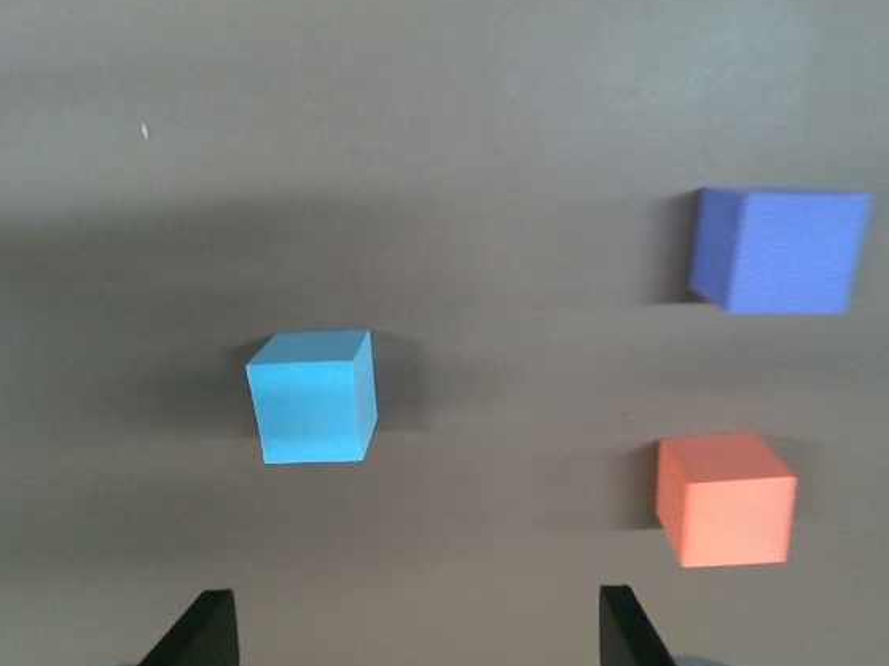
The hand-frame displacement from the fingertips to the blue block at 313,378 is sixty-seven millimetres left, thirty-seven millimetres up and one hundred seventy-seven millimetres forward.
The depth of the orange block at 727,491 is three hundred sixty millimetres.
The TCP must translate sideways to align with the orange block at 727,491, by one hundred sixty-nine millimetres right.
